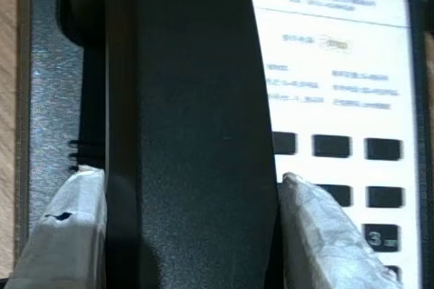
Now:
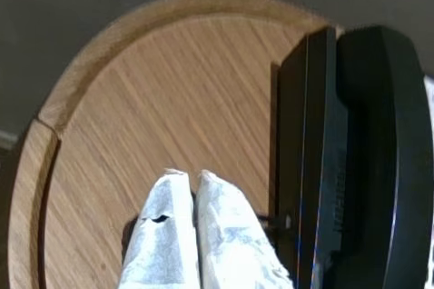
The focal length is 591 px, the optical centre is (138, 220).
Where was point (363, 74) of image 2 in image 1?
out of view
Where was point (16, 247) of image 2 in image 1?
out of view
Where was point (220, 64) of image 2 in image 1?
out of view
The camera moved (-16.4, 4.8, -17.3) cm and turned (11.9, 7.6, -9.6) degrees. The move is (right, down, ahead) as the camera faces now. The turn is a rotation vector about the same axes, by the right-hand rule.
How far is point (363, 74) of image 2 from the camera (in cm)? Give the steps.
In image 1: out of view, so can't triangulate
Depth by eye ≈ 35.9 cm
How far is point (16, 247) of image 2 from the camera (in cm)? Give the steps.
In image 1: out of view, so can't triangulate
Depth by eye ≈ 29.5 cm
